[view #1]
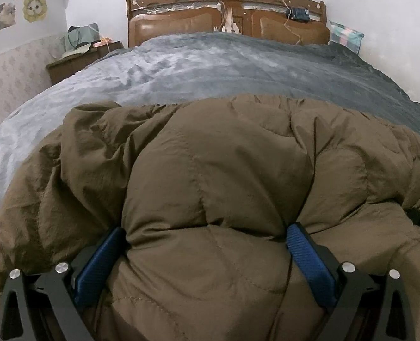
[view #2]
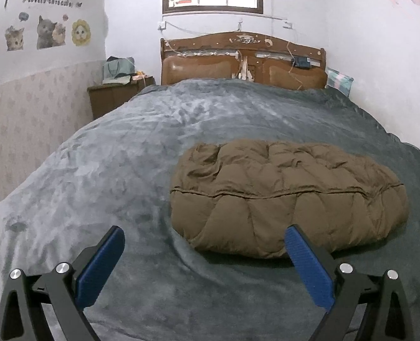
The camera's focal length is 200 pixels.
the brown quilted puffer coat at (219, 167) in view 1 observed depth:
11 centimeters
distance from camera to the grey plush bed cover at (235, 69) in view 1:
54 centimeters
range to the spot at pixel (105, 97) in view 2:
181 centimeters
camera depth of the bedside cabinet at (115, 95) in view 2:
177 centimeters
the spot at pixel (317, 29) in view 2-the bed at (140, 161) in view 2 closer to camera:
The bed at (140, 161) in view 2
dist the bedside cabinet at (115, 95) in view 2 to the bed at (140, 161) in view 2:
166 centimeters
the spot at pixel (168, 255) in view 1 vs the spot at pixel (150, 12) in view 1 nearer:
The spot at pixel (168, 255) in view 1
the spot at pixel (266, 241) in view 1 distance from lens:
10 centimeters
